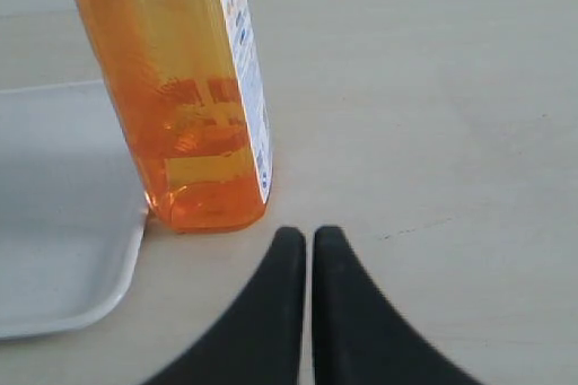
- Would you disagree or agree that, from the camera's view, the orange soap bottle at (177, 61) is not on the gripper's right?
a. agree
b. disagree
- a. agree
- From the camera's view, to which side is the orange soap bottle at (177, 61) displaced from the gripper, right or left?
a. left
b. right
- a. left
- After a left-right mirror of this image, would the part of the white tray at (36, 209) sit in the right or left half?
a. right
b. left
- a. right
